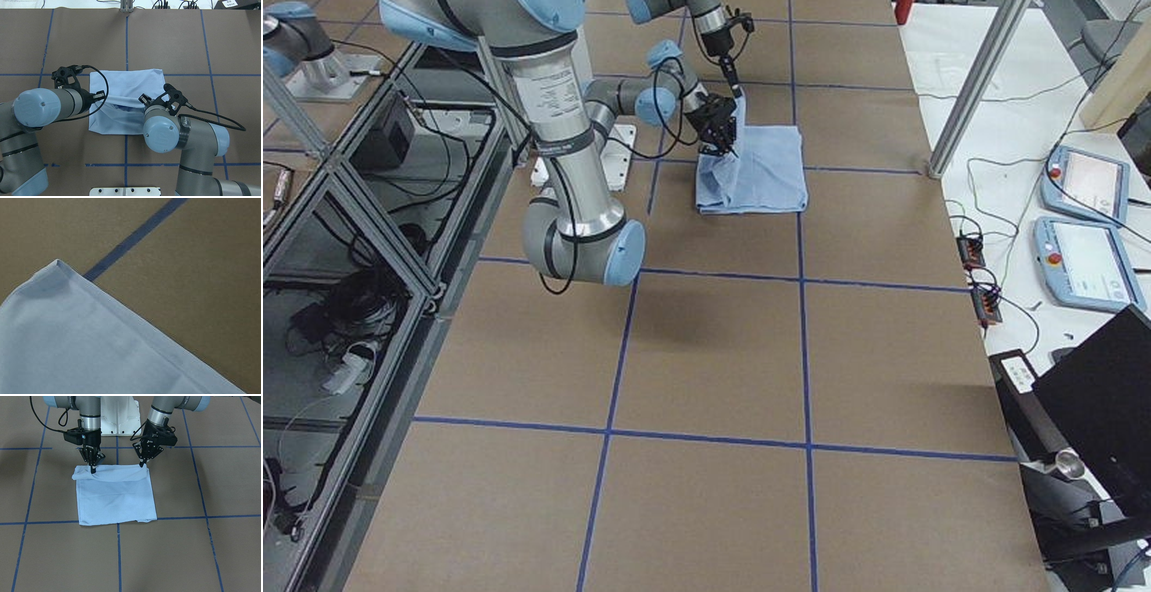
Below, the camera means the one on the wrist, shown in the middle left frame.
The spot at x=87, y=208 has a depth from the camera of 36.6 cm.
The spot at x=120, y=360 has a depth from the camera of 29.2 cm.
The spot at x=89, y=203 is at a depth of 36.9 cm.
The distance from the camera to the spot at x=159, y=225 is 34.0 cm.
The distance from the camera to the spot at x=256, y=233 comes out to 31.7 cm.
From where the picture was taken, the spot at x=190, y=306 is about 30.1 cm away.
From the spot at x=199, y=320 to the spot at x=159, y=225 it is 8.7 cm.
